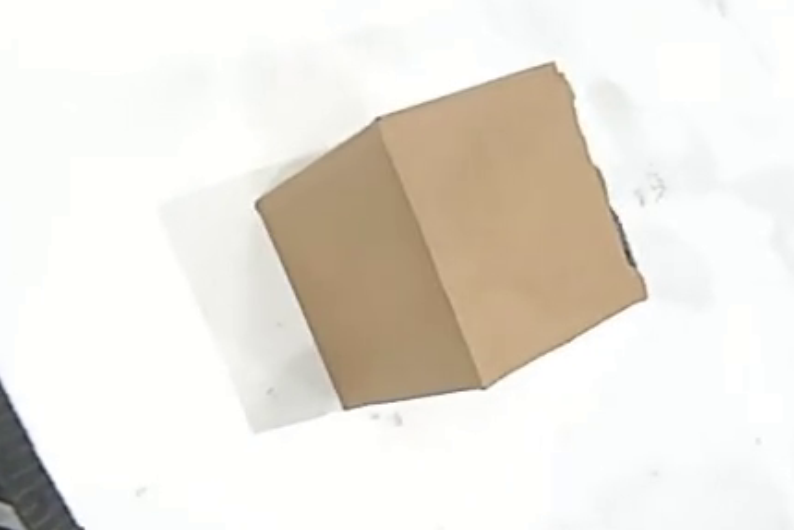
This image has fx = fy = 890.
> Let's figure out how wide the brown corrugated cardboard carton at x=447, y=246 is.
106 mm
> In this picture, how far from the camera is the brown corrugated cardboard carton at x=447, y=246?
249 mm
